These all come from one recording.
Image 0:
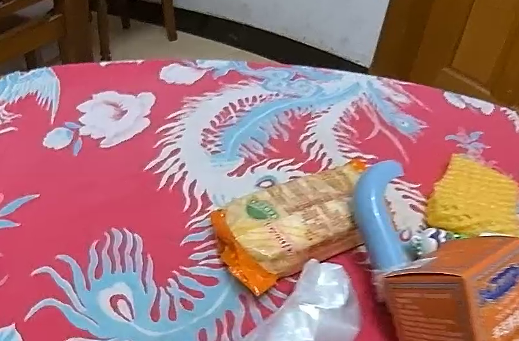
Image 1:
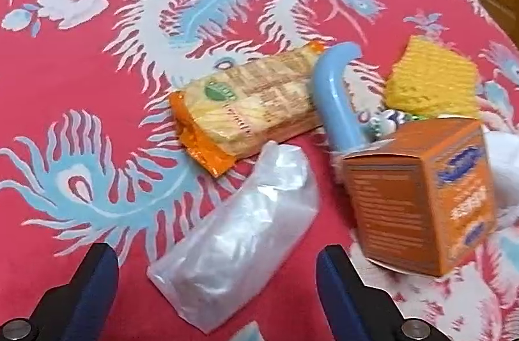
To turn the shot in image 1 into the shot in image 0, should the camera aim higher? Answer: Yes.
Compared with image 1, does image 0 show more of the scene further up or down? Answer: Up.
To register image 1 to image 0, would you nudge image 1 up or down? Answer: Down.
